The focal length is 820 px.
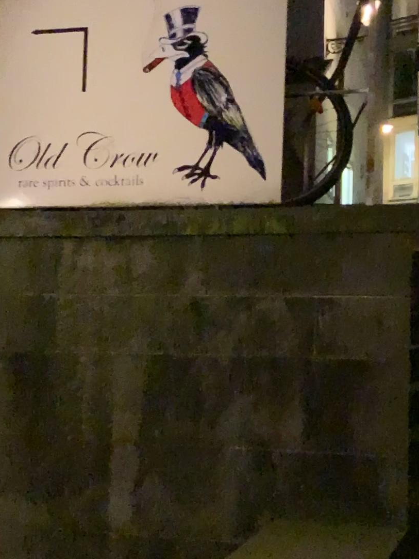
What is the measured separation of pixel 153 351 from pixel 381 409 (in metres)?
0.92

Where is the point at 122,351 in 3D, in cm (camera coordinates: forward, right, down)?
(327, -35, 29)

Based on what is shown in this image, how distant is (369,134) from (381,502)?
4.57 ft

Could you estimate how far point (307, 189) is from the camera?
3313 mm

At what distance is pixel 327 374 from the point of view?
3039mm

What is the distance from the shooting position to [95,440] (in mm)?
3283

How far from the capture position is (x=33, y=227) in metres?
3.39

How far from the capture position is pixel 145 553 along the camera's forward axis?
126 inches

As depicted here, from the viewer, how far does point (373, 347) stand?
9.78 ft

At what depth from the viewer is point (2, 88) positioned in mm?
3574

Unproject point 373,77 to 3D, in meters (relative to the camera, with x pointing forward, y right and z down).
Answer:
(3.20, 0.64, -0.79)

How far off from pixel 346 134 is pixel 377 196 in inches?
11.7

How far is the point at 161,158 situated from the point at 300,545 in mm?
1602

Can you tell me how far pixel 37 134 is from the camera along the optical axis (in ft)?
11.5

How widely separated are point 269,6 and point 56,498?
84.2 inches

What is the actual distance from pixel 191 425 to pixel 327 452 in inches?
21.2

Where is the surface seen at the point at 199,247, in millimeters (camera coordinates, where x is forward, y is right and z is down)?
(3216, -37, -125)

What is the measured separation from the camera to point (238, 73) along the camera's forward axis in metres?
3.29
